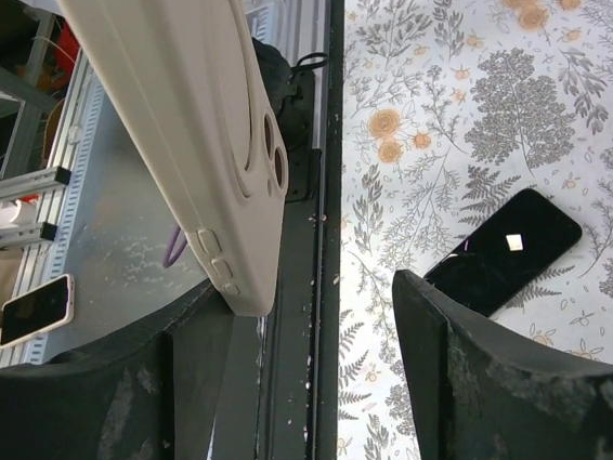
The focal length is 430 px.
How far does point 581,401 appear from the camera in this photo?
4.6cm

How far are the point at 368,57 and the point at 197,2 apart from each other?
543mm

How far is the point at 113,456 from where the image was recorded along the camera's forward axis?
0.217 feet

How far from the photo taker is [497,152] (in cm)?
44.7

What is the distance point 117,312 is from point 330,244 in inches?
13.42

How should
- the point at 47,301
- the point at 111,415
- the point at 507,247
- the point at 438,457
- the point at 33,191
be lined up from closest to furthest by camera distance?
the point at 111,415 < the point at 438,457 < the point at 507,247 < the point at 47,301 < the point at 33,191

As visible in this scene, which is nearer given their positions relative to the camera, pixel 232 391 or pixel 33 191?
pixel 232 391

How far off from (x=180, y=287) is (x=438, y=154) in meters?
0.38

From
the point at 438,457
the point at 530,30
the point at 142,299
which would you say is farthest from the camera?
the point at 142,299

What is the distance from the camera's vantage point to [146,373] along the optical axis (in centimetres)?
7.4

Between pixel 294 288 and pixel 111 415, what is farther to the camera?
pixel 294 288

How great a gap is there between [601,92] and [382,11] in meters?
0.30

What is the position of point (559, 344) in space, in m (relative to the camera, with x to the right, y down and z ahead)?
(0.226, 0.102, 0.370)

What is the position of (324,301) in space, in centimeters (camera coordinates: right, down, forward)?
(2.1, 8.2, 48.7)

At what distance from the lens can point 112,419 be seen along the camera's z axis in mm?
62

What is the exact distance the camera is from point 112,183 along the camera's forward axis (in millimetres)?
722

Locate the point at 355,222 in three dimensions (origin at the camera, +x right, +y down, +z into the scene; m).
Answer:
(0.058, -0.009, 0.496)

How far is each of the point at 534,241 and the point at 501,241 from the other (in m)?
0.03

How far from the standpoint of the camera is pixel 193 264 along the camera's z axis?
1.915 ft

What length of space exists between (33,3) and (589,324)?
0.56 metres

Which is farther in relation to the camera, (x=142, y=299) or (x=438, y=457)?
(x=142, y=299)

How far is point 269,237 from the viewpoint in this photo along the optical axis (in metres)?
0.12

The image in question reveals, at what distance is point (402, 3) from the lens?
22.25 inches
